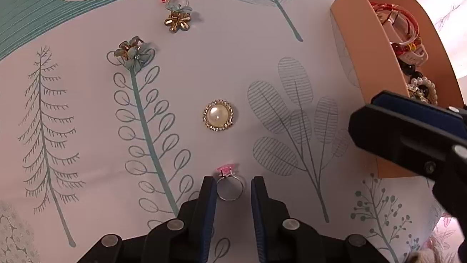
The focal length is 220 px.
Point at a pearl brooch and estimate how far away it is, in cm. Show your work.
Pixel: (217, 115)
Endpoints: (218, 99), (218, 131)
Span in pixels = 131 - 99 = 32 px
Real span: about 2.1 cm
Depth = focal length * real span / span in pixels = 220 * 2.1 / 32 = 14.4 cm
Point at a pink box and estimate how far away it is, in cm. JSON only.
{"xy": [351, 41], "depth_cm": 16.9}
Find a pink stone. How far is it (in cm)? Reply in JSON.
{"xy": [228, 186], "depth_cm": 13.4}
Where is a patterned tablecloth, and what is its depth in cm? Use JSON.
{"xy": [61, 98], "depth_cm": 12.7}
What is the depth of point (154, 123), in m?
0.14
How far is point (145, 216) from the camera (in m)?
0.12
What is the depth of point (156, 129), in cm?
13.5
